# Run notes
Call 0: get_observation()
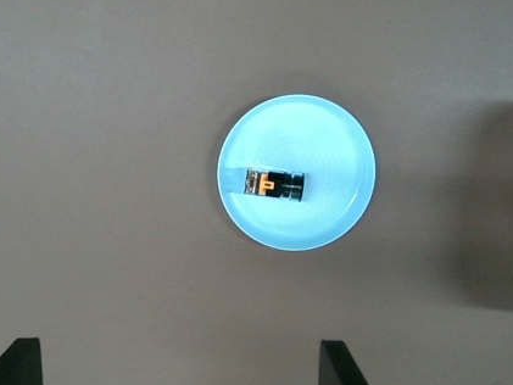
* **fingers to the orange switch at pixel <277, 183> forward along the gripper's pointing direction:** 38.2 cm
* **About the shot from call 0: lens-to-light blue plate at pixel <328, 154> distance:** 57.0 cm
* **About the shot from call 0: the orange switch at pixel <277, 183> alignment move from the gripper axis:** right: 8.7 cm and up: 3.4 cm
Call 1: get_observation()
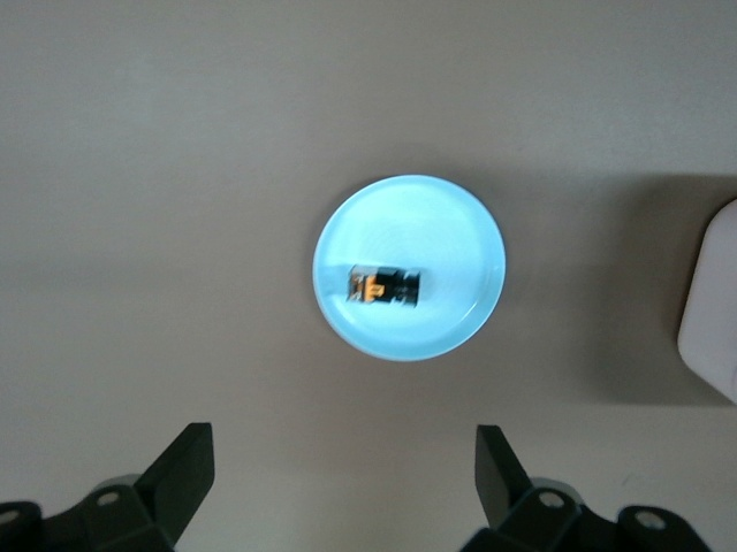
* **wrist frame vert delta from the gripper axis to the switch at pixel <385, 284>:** up: 3.6 cm
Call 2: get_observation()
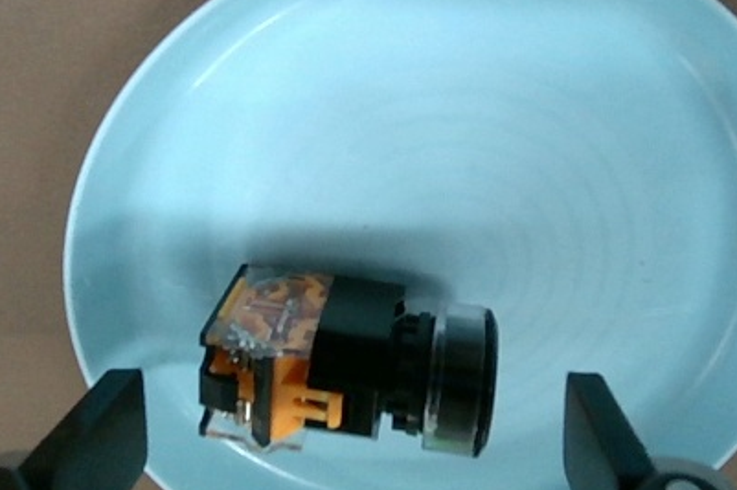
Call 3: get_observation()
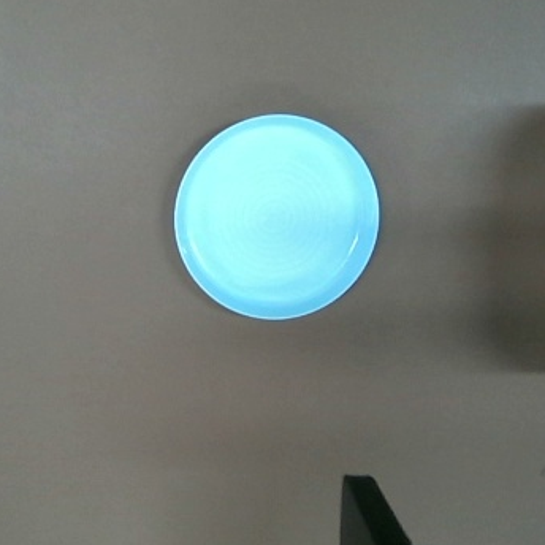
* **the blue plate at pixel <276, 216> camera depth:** 57.3 cm
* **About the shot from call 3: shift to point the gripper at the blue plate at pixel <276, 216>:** right: 8.2 cm and up: 8.3 cm
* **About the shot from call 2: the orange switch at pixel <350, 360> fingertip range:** 1.3 cm
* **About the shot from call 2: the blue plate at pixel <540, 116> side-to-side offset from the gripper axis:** right: 4.6 cm
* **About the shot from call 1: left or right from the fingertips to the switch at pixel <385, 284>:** right
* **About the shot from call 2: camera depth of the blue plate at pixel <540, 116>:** 17.7 cm
